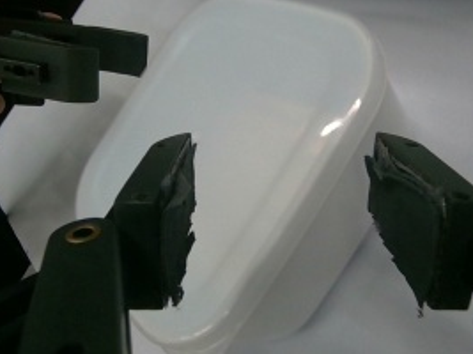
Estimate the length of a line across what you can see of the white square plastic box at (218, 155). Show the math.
True span ≈ 12.2 cm
Opposite edges: (131, 94), (352, 250)
Span in pixels = √((352 - 131)² + (250 - 94)²) = 271 px
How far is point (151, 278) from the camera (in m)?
0.070
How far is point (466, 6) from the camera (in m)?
0.174
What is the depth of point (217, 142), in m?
0.141
